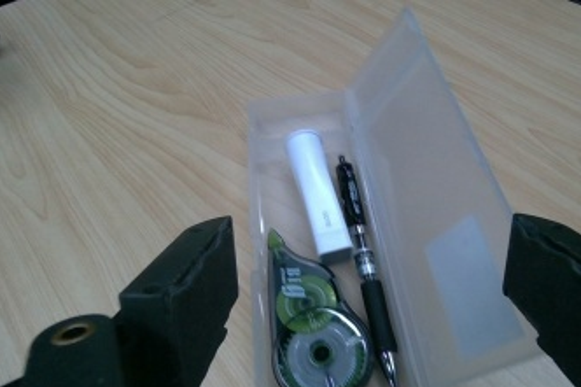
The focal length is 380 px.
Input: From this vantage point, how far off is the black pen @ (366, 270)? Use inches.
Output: 8.2 inches.
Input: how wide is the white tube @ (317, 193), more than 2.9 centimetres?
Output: No.
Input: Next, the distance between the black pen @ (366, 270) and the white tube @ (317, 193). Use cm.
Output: 5.5 centimetres.
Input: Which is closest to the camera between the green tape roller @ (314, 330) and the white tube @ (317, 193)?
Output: The green tape roller.
